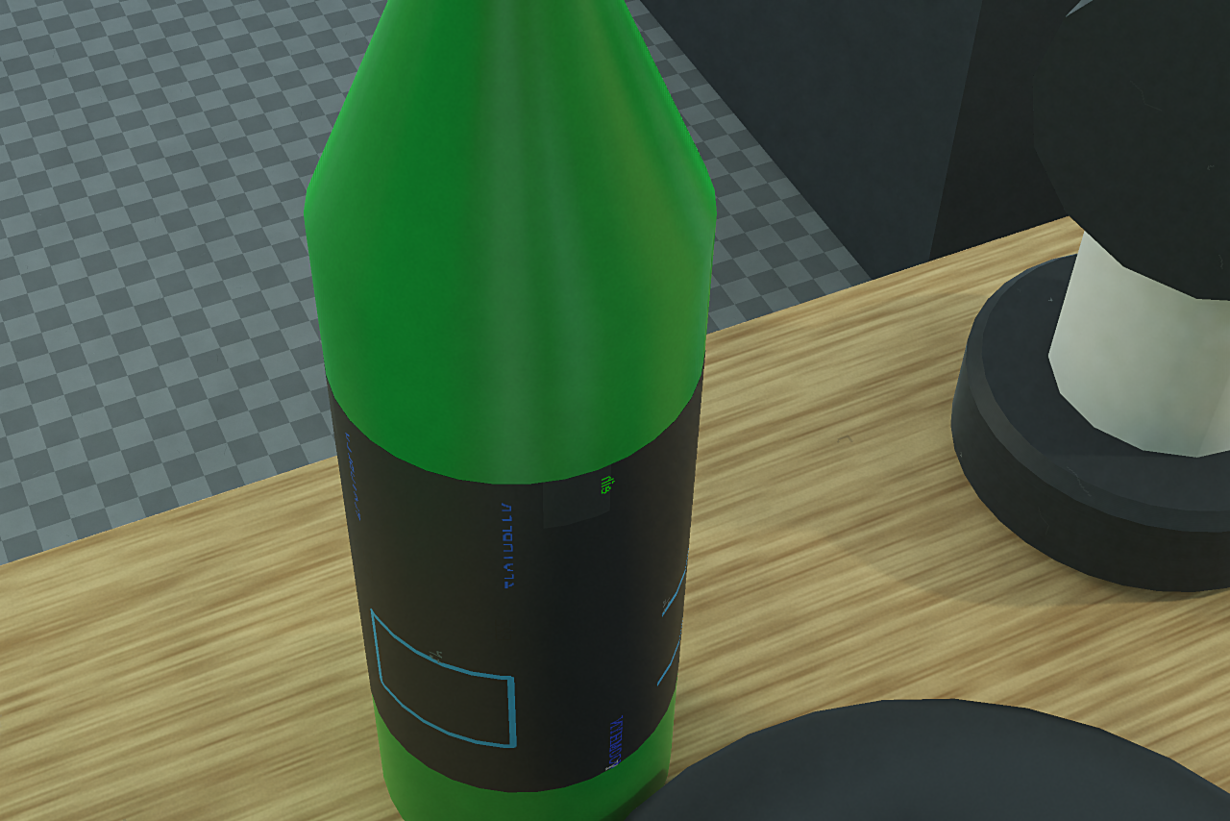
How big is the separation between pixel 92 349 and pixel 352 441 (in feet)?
3.827

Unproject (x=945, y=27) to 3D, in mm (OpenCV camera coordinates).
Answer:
(242, -281, 1286)

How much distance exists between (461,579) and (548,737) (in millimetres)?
59

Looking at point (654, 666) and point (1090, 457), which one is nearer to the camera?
point (654, 666)

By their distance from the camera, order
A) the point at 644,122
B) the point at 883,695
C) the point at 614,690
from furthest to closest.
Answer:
the point at 883,695
the point at 614,690
the point at 644,122

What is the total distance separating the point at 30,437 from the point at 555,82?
3.883 feet

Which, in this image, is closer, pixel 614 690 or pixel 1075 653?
pixel 614 690

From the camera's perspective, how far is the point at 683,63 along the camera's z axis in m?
1.724

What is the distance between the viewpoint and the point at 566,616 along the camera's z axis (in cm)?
35.8

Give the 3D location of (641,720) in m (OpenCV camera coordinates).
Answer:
(0.006, 0.072, 0.406)

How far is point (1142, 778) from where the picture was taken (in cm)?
43.3

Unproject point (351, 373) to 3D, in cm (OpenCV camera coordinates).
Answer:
(-4.8, -0.7, 32.2)

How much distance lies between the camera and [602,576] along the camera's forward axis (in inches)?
13.89

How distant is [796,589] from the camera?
19.56 inches

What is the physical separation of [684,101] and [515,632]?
1370 mm

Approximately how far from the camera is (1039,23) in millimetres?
1275

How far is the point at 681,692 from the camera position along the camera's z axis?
0.473 m

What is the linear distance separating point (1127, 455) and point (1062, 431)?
0.062 ft

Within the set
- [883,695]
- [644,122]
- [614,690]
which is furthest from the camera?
[883,695]

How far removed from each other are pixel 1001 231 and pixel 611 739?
109.9 cm

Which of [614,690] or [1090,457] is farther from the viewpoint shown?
[1090,457]

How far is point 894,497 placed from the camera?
0.521m

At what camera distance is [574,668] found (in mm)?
372
